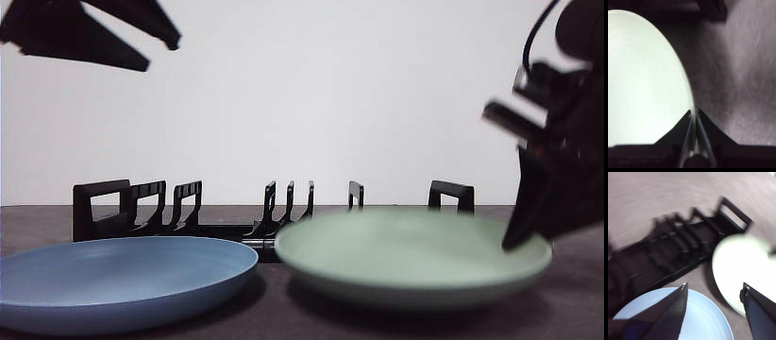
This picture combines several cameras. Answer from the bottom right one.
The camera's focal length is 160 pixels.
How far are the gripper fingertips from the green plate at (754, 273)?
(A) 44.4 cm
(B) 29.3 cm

B

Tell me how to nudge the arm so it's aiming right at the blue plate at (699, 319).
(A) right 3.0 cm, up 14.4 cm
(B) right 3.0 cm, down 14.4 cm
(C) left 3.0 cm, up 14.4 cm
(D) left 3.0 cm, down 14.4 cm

D

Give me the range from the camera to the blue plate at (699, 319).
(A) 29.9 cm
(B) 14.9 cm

A

